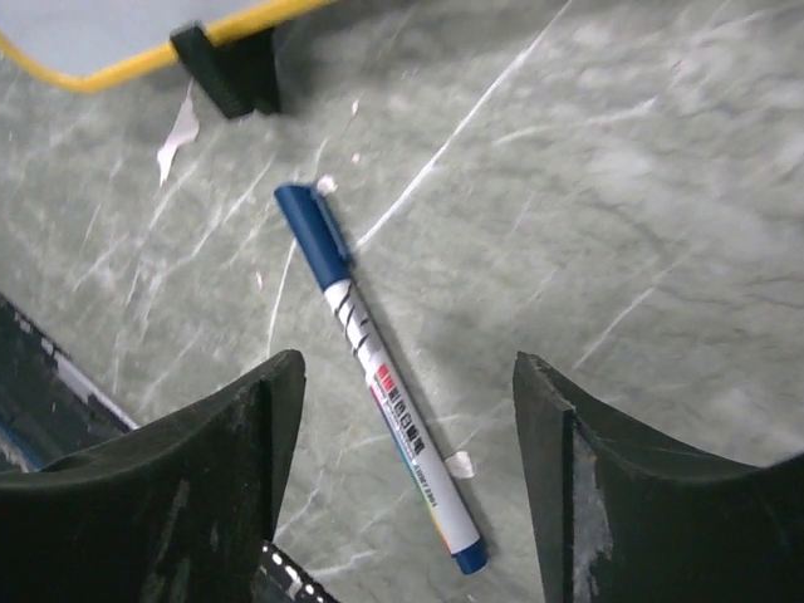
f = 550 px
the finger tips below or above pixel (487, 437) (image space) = above
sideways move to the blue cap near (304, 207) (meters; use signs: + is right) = -0.04
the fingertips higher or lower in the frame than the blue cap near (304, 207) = lower
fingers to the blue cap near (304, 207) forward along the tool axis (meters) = 0.06
